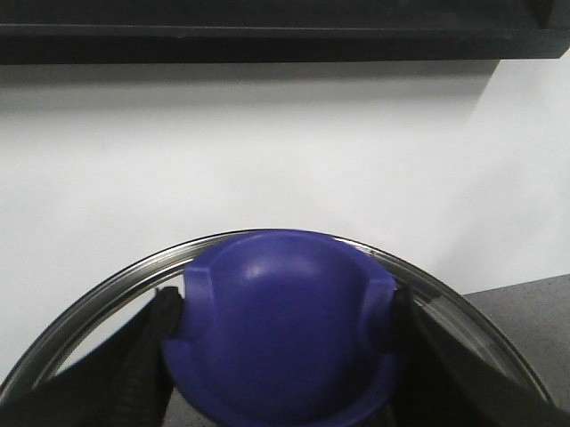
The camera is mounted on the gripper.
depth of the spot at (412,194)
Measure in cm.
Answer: 46.7 cm
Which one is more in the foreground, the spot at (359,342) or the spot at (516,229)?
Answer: The spot at (359,342)
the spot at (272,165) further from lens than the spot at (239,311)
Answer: Yep
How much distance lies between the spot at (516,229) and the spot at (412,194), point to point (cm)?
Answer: 16.3 cm
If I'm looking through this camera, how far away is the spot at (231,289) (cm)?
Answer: 12.0 cm
